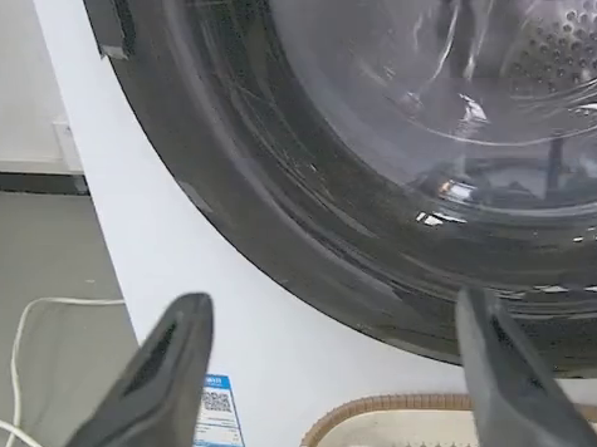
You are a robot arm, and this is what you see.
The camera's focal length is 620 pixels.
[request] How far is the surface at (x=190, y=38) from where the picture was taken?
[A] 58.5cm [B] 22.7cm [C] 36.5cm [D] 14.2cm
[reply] [C]
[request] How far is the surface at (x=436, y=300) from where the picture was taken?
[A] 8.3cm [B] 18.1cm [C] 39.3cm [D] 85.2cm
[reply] [C]
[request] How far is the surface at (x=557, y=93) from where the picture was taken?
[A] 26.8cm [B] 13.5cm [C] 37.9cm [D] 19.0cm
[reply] [C]
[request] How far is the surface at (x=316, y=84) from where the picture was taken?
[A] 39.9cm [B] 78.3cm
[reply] [A]
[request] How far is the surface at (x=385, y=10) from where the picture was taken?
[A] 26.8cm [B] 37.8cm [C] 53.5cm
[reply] [B]
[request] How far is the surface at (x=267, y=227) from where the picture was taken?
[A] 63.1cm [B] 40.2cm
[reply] [B]
